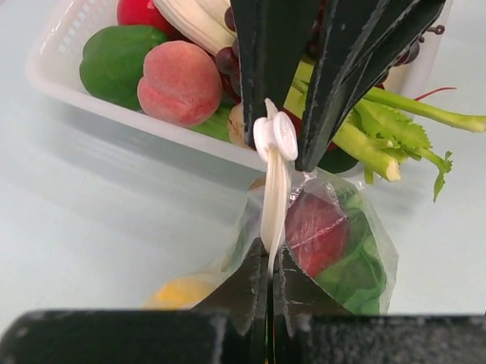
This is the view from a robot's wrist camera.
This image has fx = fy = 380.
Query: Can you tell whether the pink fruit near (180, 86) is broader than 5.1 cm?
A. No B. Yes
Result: B
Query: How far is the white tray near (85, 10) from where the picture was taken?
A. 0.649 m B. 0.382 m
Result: B
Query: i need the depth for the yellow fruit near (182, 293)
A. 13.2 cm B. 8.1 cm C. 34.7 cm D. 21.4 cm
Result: D
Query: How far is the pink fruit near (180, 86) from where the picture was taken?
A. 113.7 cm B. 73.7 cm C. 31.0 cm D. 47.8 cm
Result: C
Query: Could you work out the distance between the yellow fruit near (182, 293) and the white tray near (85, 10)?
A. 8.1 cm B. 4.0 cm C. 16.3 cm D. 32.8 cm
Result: D
